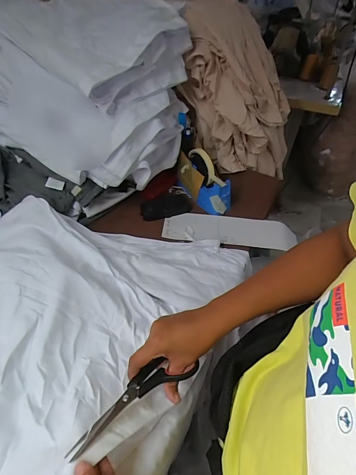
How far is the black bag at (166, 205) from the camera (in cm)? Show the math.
Opposite edges: (140, 212), (190, 199)
Physical size ≈ 11.9 cm
Apparent size = √((190 − 140)² + (212 − 199)²) = 52 px
Focal length ≈ 290 px
Distance = focal length × physical size ÷ apparent size = 290 × 11.9 ÷ 52 = 66.4 cm
